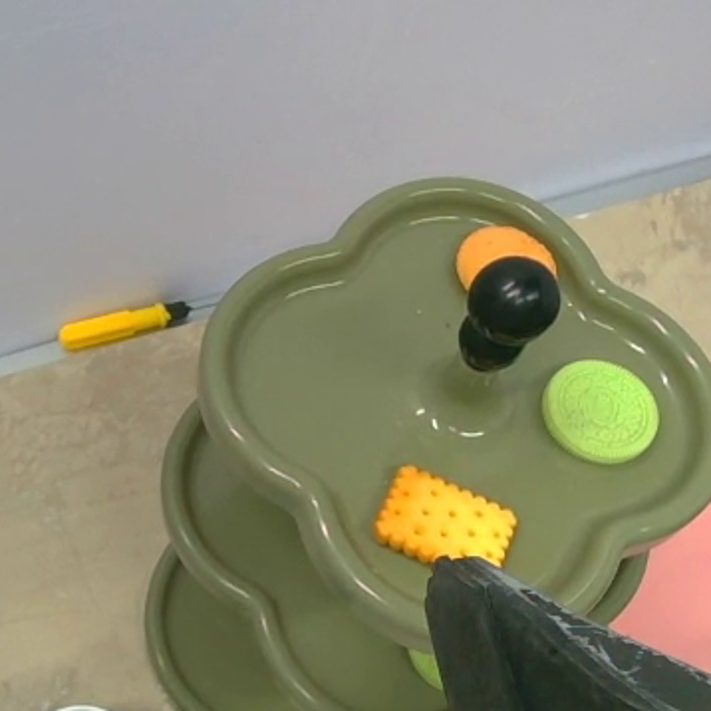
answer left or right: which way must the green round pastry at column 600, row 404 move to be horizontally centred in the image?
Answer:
left
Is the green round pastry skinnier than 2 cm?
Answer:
no
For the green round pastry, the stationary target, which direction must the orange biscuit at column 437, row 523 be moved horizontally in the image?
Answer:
right
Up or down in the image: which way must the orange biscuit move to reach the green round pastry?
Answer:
up
